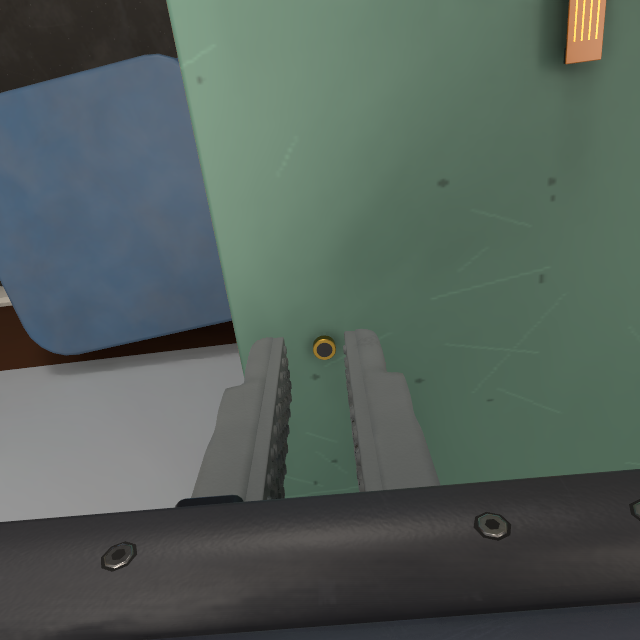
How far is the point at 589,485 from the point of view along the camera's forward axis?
72 millimetres

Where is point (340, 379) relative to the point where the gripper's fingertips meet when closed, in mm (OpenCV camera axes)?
(10, 14, 64)

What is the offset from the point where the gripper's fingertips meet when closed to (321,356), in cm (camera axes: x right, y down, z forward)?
(0.2, 0.3, 5.4)

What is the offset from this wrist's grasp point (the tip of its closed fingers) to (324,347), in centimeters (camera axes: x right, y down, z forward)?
(0.3, -0.1, 5.2)

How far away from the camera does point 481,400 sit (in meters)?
0.233

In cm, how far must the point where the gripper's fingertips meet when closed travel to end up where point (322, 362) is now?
6.1

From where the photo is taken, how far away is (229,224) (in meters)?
0.199

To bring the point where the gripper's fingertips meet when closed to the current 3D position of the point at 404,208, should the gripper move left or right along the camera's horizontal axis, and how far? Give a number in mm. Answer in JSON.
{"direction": "right", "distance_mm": 34}

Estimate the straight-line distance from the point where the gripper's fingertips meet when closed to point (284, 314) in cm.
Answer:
5.5

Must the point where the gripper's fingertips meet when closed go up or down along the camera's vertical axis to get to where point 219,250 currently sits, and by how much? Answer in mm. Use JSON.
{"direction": "up", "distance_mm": 41}

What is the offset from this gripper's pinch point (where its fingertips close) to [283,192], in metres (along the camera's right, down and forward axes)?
(-0.013, -0.063, 0.031)

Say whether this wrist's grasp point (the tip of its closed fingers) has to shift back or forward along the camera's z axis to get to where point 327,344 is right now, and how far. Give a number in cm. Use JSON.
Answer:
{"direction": "forward", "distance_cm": 5.2}

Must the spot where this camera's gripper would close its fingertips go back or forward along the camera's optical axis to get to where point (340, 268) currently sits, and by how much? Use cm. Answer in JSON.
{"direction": "forward", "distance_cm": 4.4}

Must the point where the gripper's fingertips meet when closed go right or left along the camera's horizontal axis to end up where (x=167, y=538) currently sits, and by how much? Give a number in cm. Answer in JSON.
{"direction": "left", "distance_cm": 2.0}

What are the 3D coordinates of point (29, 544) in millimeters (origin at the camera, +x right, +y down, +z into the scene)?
(-41, 32, 72)

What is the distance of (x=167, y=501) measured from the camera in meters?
0.411

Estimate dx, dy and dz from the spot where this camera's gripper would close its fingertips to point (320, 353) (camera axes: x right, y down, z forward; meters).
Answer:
(0.001, 0.001, 0.053)
